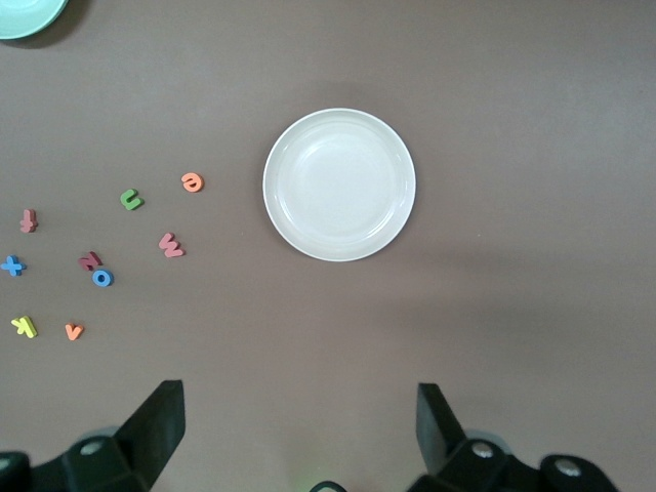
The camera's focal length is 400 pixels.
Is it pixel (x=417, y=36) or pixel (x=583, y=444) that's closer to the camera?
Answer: pixel (x=417, y=36)
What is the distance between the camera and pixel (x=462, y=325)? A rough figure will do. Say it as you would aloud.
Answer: fifty-eight centimetres
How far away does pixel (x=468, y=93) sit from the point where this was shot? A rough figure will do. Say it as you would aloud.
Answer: fifty-one centimetres
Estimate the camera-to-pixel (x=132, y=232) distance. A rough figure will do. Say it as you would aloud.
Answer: fifty-six centimetres
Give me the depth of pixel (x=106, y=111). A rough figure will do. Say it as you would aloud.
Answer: fifty-three centimetres
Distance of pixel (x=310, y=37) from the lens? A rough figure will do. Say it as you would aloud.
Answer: fifty centimetres
